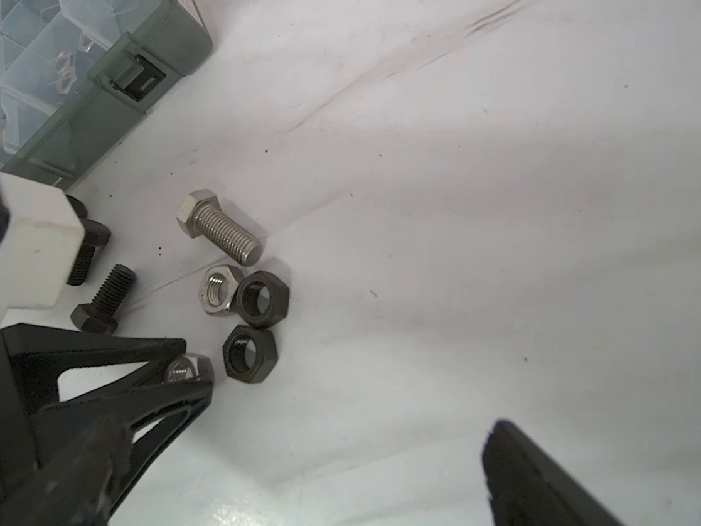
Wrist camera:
Q: Compared with the black nut @ <248, 366>, does the silver bolt @ <202, 217> have more room between it and the photo's top edge? Format: JSON
A: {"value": "no"}
Q: Within the frame, could more equal-width items be lined up side by side to the right of the grey organizer box @ <76, 34> than to its left? Format: JSON
A: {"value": "yes"}
Q: In a y-up frame laid over the photo, is the y component of the offset vector from the silver bolt @ <202, 217> toward the black nut @ <248, 366> negative or positive? Format: JSON
A: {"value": "negative"}
